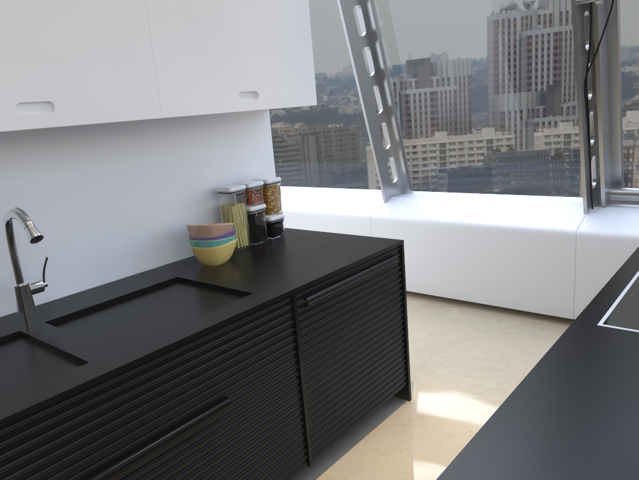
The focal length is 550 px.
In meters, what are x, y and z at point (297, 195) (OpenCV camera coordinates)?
(-0.21, -0.42, 5.20)

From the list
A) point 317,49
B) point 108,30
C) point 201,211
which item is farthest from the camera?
point 317,49

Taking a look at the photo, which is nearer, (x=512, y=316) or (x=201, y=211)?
(x=201, y=211)

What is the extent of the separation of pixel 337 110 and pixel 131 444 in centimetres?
363

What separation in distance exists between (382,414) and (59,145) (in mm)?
1916

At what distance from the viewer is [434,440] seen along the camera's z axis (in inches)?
99.2

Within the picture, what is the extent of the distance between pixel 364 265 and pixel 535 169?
2.09 m

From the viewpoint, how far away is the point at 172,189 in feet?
8.52

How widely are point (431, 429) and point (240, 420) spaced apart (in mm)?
1069

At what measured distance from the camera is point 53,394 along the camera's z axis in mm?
1423

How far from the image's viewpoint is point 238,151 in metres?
2.89

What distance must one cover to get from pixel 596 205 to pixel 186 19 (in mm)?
2836

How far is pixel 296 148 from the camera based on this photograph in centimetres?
527

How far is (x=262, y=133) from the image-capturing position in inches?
118

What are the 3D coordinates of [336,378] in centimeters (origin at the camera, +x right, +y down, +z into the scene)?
(7, 59, 236)

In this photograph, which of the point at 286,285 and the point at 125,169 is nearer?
the point at 286,285

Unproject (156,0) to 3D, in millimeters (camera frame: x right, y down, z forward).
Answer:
(-609, -893, 2064)

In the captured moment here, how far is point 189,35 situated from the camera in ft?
7.19

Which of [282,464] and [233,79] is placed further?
[233,79]

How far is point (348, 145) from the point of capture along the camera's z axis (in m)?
4.86

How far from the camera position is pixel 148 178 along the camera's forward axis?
98.2 inches

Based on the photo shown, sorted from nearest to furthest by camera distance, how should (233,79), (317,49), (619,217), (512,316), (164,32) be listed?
(164,32)
(233,79)
(619,217)
(512,316)
(317,49)

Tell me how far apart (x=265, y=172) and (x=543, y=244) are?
186 cm
